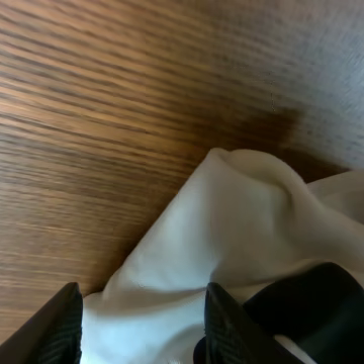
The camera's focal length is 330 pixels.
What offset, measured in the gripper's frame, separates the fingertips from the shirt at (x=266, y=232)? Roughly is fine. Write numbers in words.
Right by thirty-nine millimetres, then up by twelve millimetres, then forward by seventeen millimetres.

